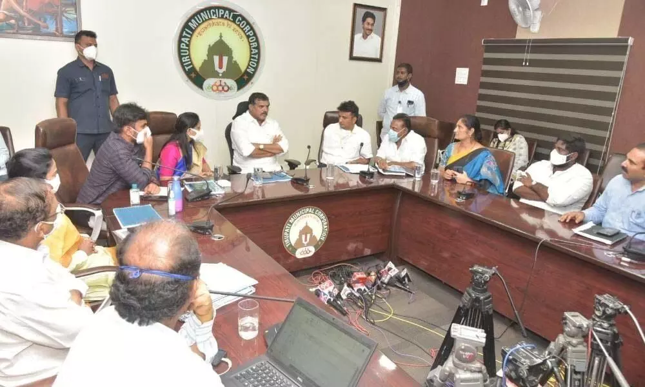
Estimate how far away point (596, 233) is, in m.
2.273
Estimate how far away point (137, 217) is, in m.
2.135
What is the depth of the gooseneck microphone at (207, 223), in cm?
202.0
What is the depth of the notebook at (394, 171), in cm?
343.6
